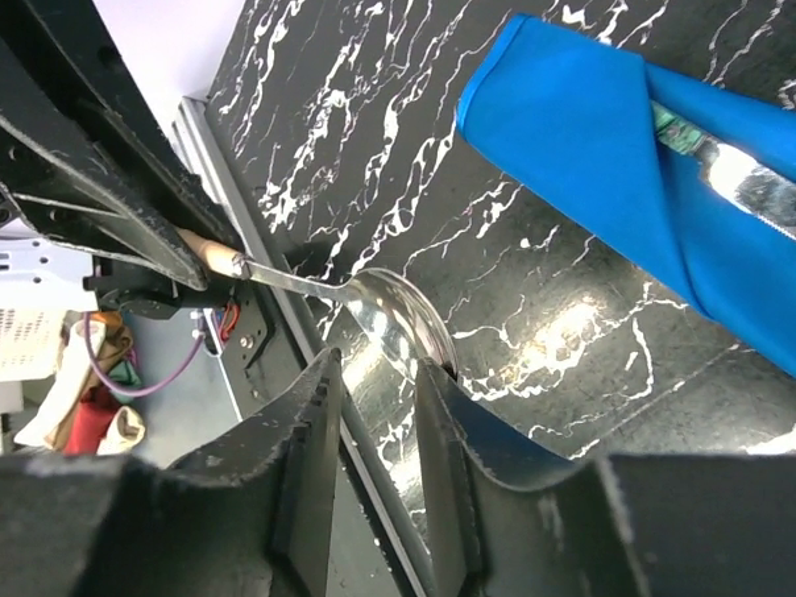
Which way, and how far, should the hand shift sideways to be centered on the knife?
right 15.9 centimeters
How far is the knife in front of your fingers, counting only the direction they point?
approx. 9.3 centimeters
